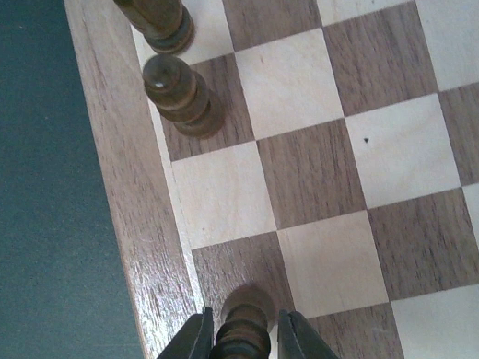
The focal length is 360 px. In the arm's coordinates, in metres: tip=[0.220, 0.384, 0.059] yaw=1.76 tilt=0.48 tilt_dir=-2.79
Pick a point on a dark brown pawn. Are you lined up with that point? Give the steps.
Dark brown pawn: pixel (178, 90)
Spot straight below the gripper: (245, 331)
Offset right in the picture ~ -0.014 m
Offset up in the picture ~ 0.061 m
Picture right, in the arm's axes = (cos(yaw), sin(yaw)) = (cos(1.76), sin(1.76)) = (-0.188, 0.982)
Picture up, in the arm's axes = (-sin(yaw), cos(yaw)) = (-0.982, -0.188)
Move = offset right * picture right + offset up * picture up = -0.014 * (-0.188, 0.982) + 0.061 * (-0.982, -0.188) = (-0.057, -0.025) m
Target = tip + move = (0.220, 0.384) + (-0.057, -0.025) = (0.163, 0.359) m
Length of the move = sqrt((-0.057)**2 + (-0.025)**2) = 0.062 m
Lined up (within 0.02 m)? 0.062 >= 0.02, so no
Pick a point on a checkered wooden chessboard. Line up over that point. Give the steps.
Checkered wooden chessboard: pixel (362, 184)
Spot straight below the gripper: (245, 331)
Offset right in the picture ~ 0.036 m
Offset up in the picture ~ 0.040 m
Picture right, in the arm's axes = (cos(yaw), sin(yaw)) = (cos(1.76), sin(1.76)) = (-0.188, 0.982)
Picture up, in the arm's axes = (-sin(yaw), cos(yaw)) = (-0.982, -0.188)
Move = offset right * picture right + offset up * picture up = 0.036 * (-0.188, 0.982) + 0.040 * (-0.982, -0.188) = (-0.046, 0.028) m
Target = tip + move = (0.220, 0.384) + (-0.046, 0.028) = (0.174, 0.412) m
Length of the move = sqrt((-0.046)**2 + 0.028**2) = 0.054 m
Lined up before the move (within 0.02 m)? 0.054 >= 0.02, so no
